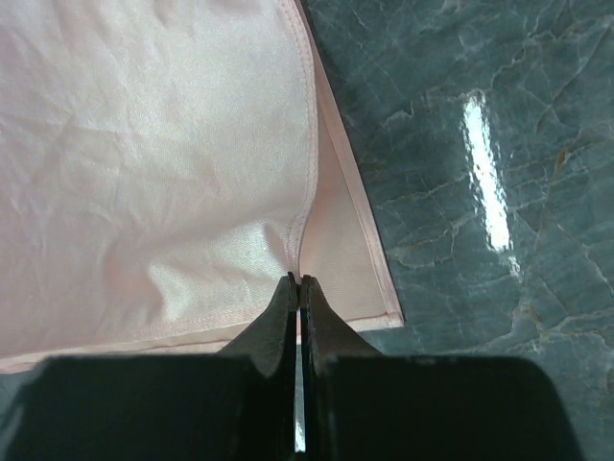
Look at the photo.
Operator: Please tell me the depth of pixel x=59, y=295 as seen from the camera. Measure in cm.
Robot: About 25.5 cm.
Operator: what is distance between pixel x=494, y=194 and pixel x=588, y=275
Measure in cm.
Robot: About 6.2 cm.
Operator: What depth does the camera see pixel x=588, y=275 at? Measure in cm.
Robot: About 18.2 cm.
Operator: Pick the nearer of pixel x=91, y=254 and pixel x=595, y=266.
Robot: Pixel x=595, y=266.
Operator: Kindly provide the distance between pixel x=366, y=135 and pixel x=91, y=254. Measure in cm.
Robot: About 18.5 cm.
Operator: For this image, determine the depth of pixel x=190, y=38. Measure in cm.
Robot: About 18.6 cm.
